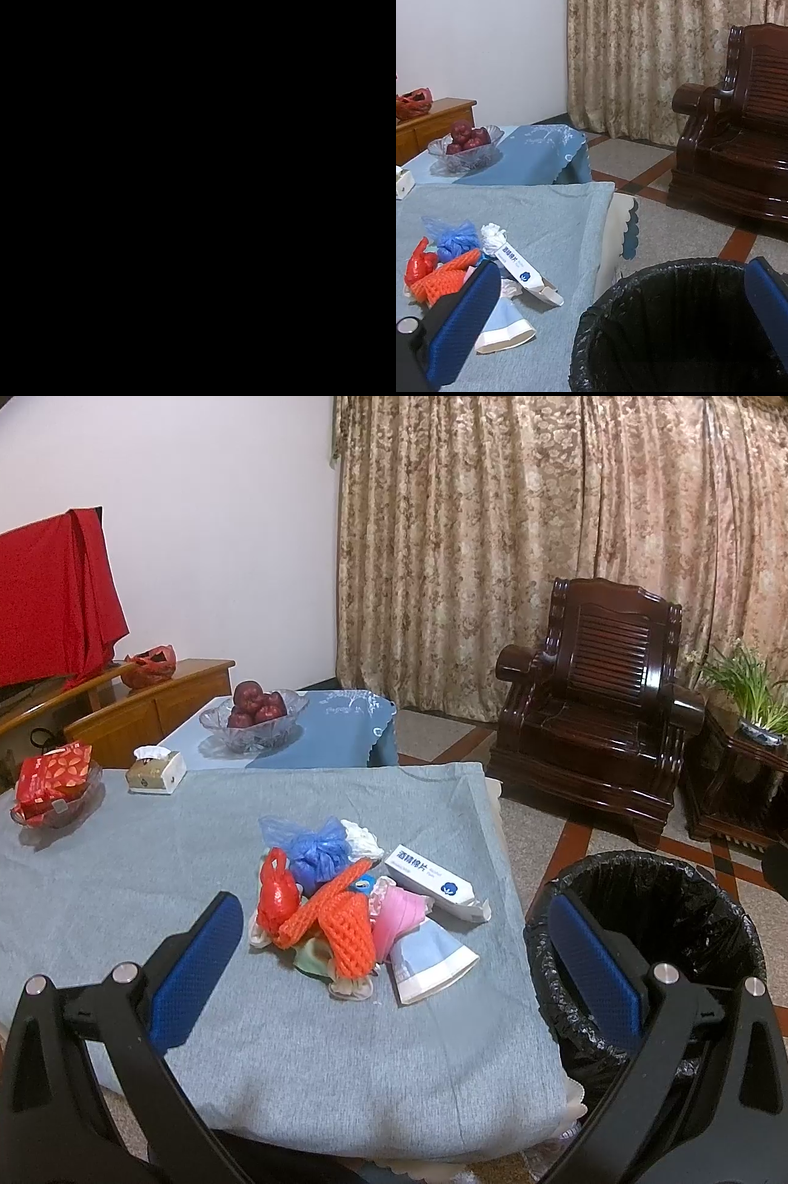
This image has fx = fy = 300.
Question: Which is closest to the camera between the surface at (667, 37) and the black-lined trash bin at pixel (671, 356)?
Answer: The black-lined trash bin at pixel (671, 356)

Question: What depth does the camera see the surface at (733, 79) at?
Answer: ~158.9 cm

Question: I'd like the distance from the camera to the surface at (487, 206).
Answer: ~68.6 cm

Question: The surface at (614, 305) or the surface at (777, 287): which one is nearer the camera?
Answer: The surface at (777, 287)

Question: What is the distance between the black-lined trash bin at pixel (671, 356) and the surface at (733, 79), measured point to point?
Answer: ~165.1 cm

Question: Report the depth value at the surface at (759, 61).
Answer: ~148.5 cm

Question: Tell me the distance between the surface at (667, 37) and the surface at (759, 61).
Answer: ~78.5 cm

Question: How far into the scene is the surface at (576, 46), counting from the camera?
Answer: ~254.0 cm

